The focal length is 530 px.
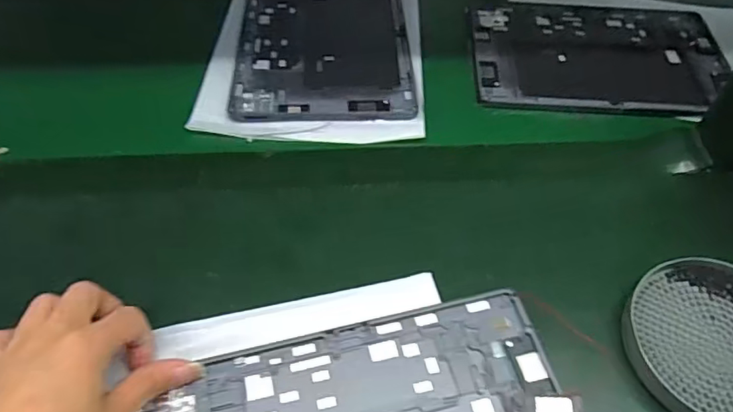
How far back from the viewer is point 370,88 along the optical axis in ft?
1.615

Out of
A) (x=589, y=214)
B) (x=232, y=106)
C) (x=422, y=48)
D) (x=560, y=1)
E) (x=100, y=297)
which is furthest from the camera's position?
(x=560, y=1)

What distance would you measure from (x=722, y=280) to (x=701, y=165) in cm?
11.3

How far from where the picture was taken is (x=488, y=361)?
32.5 centimetres

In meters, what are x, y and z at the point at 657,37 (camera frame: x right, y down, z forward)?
(0.311, -0.179, 0.557)

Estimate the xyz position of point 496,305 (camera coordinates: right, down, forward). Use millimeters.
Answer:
(88, 67, 349)

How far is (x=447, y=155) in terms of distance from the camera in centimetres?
42.9

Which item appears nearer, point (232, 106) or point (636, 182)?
point (636, 182)

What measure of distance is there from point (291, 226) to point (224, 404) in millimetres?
134

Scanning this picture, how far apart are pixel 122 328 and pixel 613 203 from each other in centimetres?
35.9

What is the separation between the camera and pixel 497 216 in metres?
0.394

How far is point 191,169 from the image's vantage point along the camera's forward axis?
1.400 ft

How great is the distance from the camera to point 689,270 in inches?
14.05

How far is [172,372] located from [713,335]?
1.118 ft

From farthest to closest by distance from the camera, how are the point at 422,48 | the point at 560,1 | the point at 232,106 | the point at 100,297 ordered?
the point at 560,1 > the point at 422,48 > the point at 232,106 > the point at 100,297

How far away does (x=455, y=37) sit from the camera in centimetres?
54.7

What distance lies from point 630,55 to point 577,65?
0.063m

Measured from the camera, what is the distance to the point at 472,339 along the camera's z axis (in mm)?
334

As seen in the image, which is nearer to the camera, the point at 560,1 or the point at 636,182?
the point at 636,182

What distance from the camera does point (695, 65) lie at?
0.532 meters

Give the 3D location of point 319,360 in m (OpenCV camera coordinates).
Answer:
(-0.029, 0.096, 0.326)

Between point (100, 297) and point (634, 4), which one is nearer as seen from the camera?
point (100, 297)

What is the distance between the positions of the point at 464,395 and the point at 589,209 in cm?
18.9
